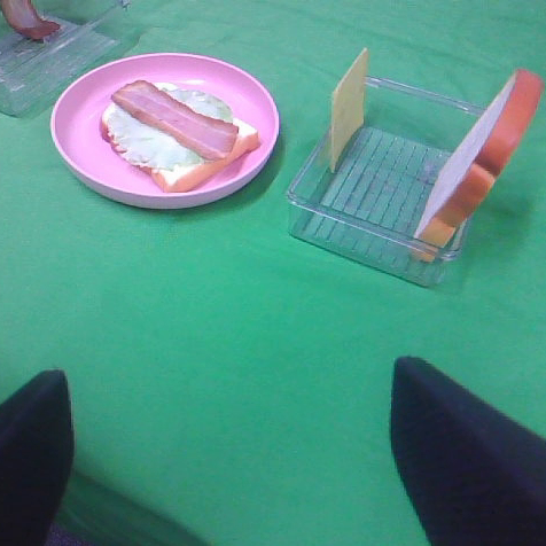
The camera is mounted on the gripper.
To protect a centred gripper from the sandwich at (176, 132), on which side should a bumper pad go, right or left?
a. left
b. right
=> a
If the sandwich had to be moved to sit on the centre marker, should it go left or right?
a. right
b. left
=> a
